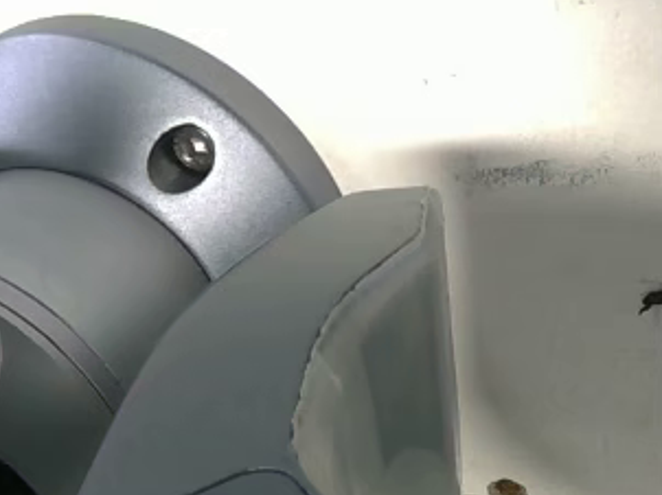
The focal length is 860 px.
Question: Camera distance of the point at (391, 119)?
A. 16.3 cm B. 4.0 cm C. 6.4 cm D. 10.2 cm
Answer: A. 16.3 cm

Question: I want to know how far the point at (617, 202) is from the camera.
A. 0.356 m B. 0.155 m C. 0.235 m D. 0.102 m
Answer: B. 0.155 m

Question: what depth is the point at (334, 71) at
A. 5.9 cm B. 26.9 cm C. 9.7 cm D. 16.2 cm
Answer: D. 16.2 cm

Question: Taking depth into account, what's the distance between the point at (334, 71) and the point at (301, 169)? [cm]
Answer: 2.0 cm.

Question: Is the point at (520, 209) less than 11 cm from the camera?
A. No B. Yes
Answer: A. No

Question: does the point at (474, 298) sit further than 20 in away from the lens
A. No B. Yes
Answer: A. No

